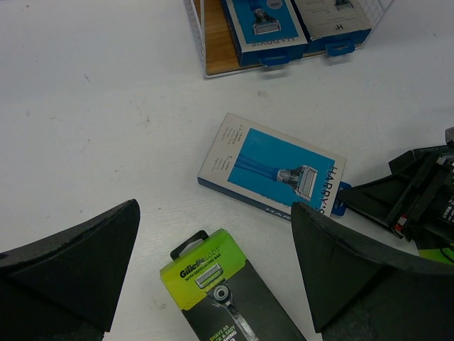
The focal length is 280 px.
Q: Give the along-axis distance from the fingertip plane to the black-and-lime pack seen at (213,273). A rough figure will do.
A: About 37 mm.
Q: How far must the arm move sideways so the gripper is aligned with the black-and-lime pack seen at (213,273)? A rough figure will do.
A: Left by 9 mm.
